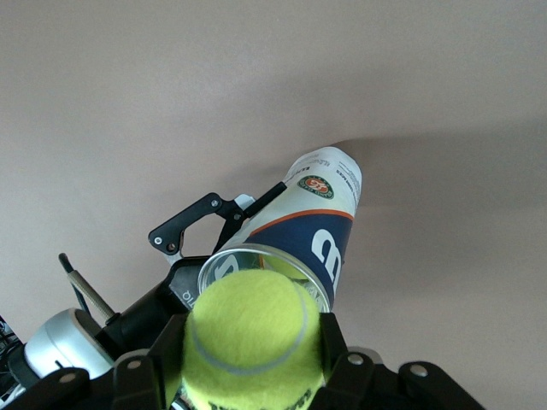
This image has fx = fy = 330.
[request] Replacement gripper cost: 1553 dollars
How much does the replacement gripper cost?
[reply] The replacement gripper costs 1553 dollars.
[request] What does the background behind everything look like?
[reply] It is a plain, greyish-beige surface with soft shadows on it.
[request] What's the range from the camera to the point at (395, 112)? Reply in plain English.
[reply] The distance from the camera to the point at (395, 112) comes out to 0.303 m.
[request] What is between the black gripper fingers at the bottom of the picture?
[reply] A tennis ball
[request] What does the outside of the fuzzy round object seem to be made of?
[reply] It seems to be covered in fuzzy felt.
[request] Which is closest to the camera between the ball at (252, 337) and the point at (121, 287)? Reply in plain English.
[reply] When the ball at (252, 337) and the point at (121, 287) are compared by distance to the camera, the closer is the ball at (252, 337).
